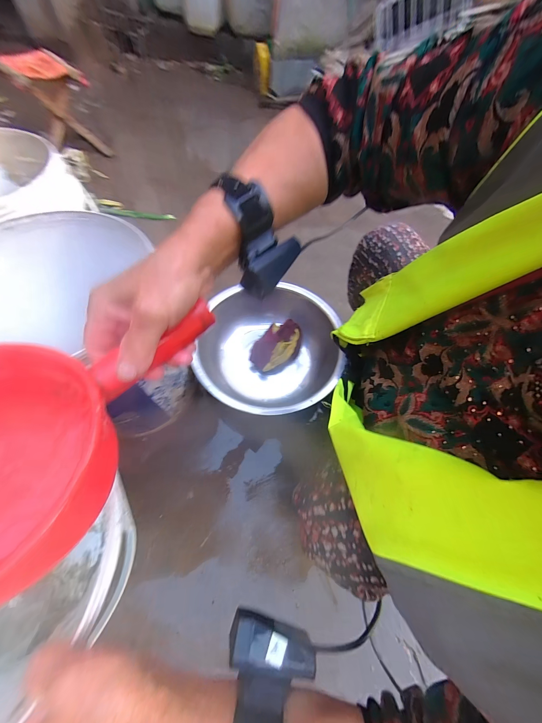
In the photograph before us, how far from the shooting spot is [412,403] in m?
0.224

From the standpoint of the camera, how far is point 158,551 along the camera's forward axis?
51.8 cm

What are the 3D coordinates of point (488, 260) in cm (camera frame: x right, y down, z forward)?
(13.3, -6.2, 15.6)

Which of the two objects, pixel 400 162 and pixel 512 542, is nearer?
pixel 512 542

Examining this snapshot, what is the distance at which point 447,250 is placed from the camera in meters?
0.183

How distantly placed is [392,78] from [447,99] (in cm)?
5.6

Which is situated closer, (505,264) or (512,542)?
(512,542)

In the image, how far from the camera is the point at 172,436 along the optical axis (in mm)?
655

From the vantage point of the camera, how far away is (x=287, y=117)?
0.702ft

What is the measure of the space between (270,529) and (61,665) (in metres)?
0.423

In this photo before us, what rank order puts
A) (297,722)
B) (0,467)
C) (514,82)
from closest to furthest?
(514,82) < (0,467) < (297,722)

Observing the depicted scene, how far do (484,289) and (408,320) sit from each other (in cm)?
5.7

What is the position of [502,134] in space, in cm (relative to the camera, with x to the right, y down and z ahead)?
(13.6, -13.3, 15.0)

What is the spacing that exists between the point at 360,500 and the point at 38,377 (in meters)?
0.256

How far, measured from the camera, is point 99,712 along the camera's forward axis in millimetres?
170

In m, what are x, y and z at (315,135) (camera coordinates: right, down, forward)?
(0.038, -0.190, 0.214)

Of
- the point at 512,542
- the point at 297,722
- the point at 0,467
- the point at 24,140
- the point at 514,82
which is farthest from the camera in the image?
the point at 24,140

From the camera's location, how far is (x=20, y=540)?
138 mm

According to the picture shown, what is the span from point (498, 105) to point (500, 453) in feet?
0.657

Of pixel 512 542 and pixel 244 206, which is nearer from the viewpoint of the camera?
pixel 512 542

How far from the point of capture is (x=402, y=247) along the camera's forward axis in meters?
0.463

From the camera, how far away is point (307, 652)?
0.681 ft

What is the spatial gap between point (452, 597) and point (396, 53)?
250.2cm
